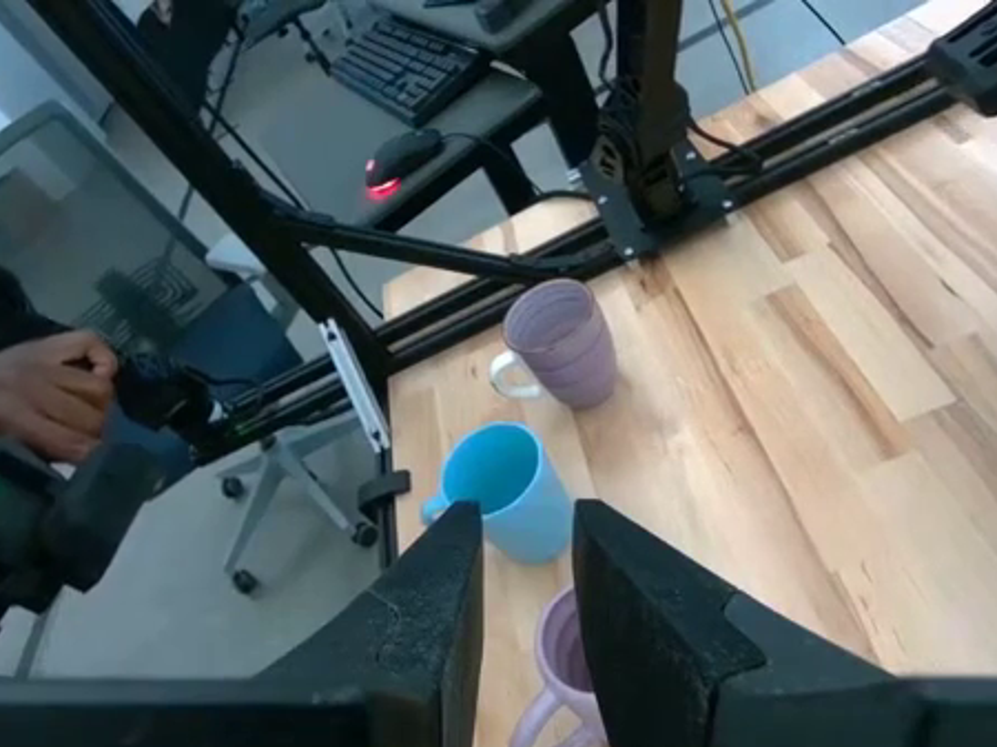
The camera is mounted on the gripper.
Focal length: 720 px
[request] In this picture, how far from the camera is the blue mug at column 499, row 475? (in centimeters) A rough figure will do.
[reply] Roughly 60 cm.
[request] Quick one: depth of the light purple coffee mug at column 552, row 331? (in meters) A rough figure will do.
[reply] It's 0.65 m away.
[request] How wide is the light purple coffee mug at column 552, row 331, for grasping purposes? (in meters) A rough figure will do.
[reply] Best guess: 0.10 m.
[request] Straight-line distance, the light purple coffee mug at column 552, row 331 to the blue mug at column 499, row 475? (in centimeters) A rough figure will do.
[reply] Roughly 14 cm.
